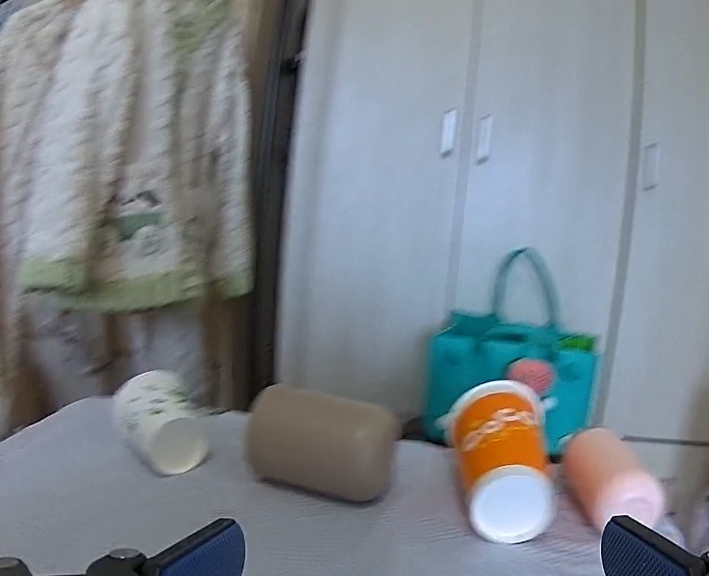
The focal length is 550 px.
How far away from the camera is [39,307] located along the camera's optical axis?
1.35 m

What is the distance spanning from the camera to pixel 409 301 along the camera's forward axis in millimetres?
1147

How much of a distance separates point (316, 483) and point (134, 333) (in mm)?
911

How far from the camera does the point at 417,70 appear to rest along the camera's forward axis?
1.10 metres

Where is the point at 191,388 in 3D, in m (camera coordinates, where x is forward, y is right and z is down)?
(1.236, -0.379, 0.221)

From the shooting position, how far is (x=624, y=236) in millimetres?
1066

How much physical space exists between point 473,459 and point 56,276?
0.66m

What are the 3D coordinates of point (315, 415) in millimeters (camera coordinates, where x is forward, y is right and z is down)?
(419, -31, 97)

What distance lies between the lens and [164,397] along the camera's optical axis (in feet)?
1.49

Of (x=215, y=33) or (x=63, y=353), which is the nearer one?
(x=215, y=33)

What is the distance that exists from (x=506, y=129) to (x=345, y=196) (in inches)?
14.00

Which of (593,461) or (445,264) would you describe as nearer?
(593,461)

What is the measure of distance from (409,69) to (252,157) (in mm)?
392

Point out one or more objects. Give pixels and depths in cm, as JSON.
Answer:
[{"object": "pink cup", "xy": [612, 478], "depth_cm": 37.0}, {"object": "tan cup", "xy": [323, 443], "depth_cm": 40.3}, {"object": "orange cup", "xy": [506, 467], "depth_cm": 36.4}]

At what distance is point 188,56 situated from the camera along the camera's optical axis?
0.96m

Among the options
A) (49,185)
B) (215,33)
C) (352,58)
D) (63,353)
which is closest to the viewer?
(49,185)

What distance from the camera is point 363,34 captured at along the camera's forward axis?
3.640 feet

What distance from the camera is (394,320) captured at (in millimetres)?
1155
